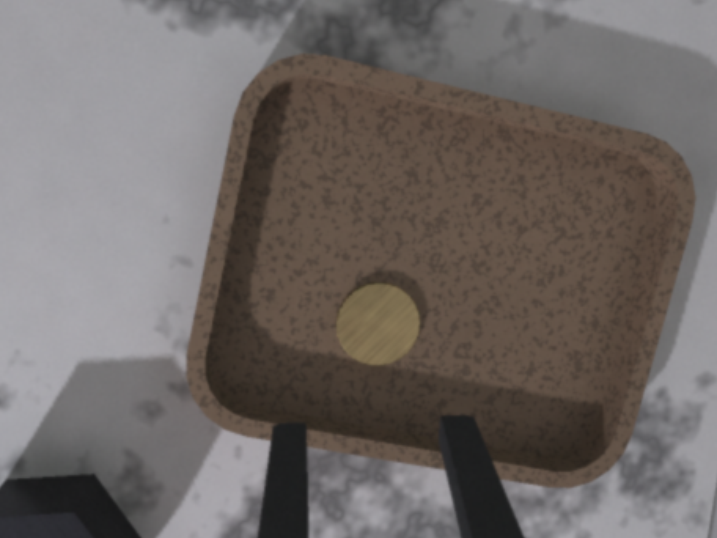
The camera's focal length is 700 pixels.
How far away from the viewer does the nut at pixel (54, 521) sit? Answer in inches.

around 6.4 inches

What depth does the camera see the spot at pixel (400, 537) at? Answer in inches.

around 7.7 inches

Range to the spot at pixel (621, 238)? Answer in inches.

around 7.4 inches

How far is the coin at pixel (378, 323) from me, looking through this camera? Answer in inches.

around 7.1 inches

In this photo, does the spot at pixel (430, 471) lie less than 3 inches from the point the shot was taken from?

no

